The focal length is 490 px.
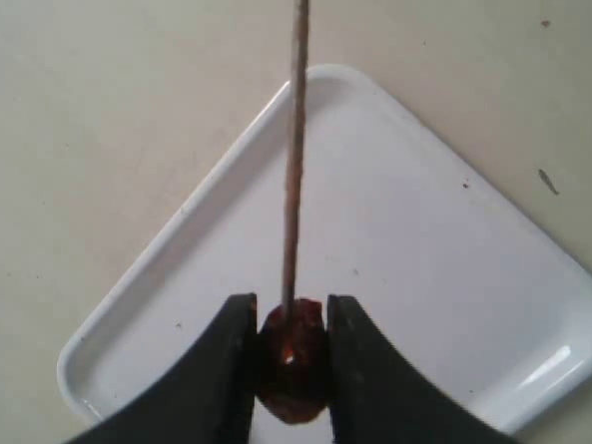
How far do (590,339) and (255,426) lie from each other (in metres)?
0.177

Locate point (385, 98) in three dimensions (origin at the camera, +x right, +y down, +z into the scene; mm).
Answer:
(42, -58, 227)

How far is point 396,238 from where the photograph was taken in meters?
0.244

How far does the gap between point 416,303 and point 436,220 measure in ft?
0.143

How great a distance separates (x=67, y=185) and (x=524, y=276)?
9.88 inches

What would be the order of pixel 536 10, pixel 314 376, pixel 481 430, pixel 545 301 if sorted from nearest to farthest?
pixel 481 430
pixel 314 376
pixel 536 10
pixel 545 301

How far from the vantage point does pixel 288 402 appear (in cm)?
11.4

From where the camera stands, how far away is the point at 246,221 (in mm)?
262

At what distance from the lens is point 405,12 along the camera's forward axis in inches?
8.84

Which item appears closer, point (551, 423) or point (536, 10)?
point (536, 10)

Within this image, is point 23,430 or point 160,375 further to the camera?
point 23,430

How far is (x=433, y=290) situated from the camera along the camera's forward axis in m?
0.244

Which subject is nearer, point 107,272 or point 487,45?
point 487,45

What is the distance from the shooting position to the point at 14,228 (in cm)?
30.3

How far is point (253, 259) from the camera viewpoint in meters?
0.265

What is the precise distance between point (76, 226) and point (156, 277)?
0.059m

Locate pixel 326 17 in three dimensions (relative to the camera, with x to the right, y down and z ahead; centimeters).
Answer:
(1.5, -9.9, 23.4)

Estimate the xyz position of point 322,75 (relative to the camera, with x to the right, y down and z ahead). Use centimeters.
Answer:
(1.3, -7.0, 23.2)

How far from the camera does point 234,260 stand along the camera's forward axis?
0.268m

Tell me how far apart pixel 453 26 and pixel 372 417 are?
194mm

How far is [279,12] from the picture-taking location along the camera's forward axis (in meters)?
0.239

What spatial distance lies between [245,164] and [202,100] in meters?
0.042

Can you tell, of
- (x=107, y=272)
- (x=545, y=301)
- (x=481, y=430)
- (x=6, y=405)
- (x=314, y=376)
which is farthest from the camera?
(x=6, y=405)
